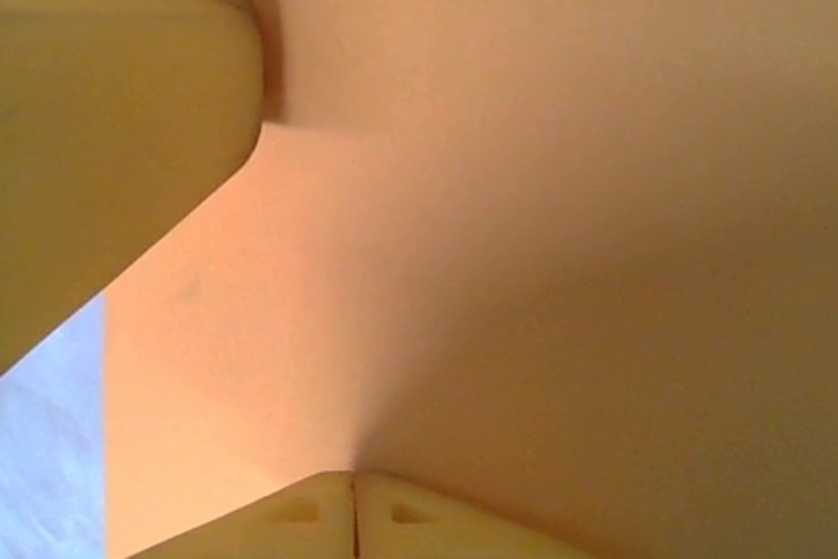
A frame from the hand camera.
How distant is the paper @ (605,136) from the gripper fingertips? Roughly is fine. 6 cm
